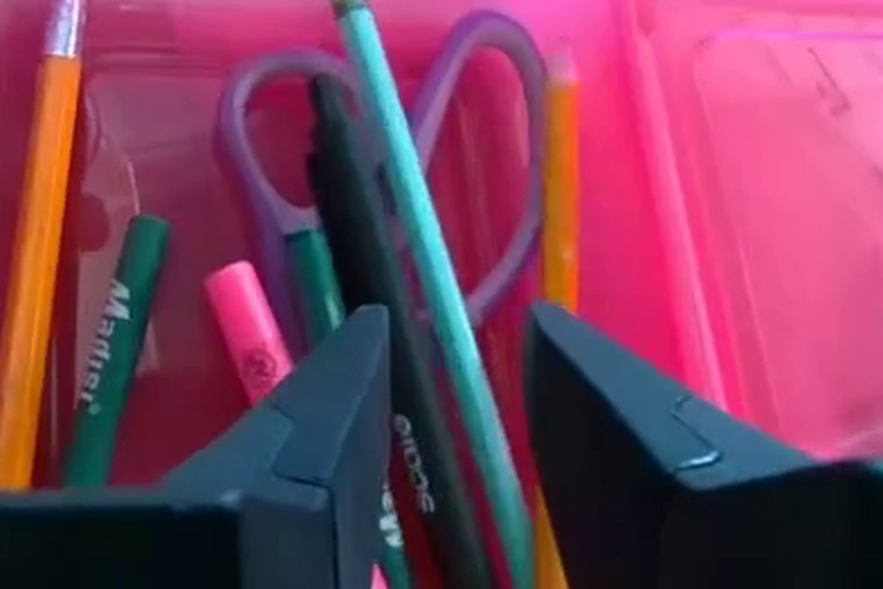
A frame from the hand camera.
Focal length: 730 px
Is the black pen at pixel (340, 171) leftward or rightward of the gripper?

Confirmed: left.

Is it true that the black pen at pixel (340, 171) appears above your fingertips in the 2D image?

Yes.

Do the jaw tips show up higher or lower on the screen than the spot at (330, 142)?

In the image, the jaw tips appear lower than the spot at (330, 142).

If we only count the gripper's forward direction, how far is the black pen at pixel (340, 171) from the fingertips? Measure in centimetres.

3.7 centimetres ahead.

